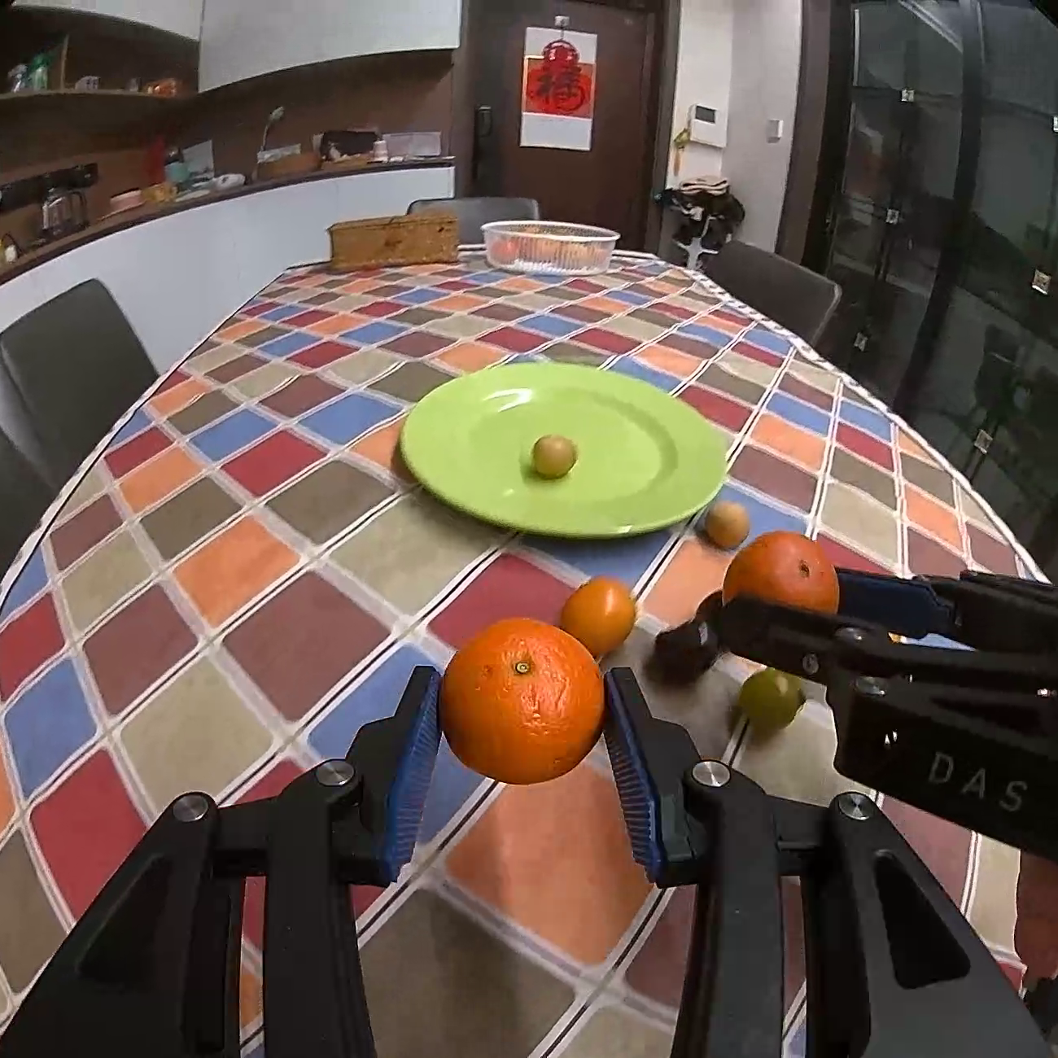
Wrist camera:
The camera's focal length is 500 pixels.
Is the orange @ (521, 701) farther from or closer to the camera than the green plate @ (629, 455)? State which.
Closer.

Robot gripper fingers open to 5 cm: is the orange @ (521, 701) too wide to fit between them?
Nope.

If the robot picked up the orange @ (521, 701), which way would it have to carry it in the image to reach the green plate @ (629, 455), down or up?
Up.

